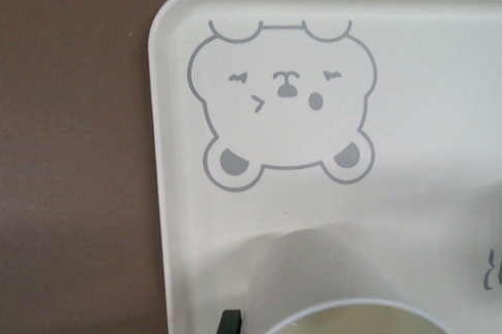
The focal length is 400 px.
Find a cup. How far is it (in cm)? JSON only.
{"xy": [320, 305], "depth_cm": 12.1}
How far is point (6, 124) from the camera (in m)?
0.195
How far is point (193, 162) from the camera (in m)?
0.205
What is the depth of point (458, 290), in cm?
22.8
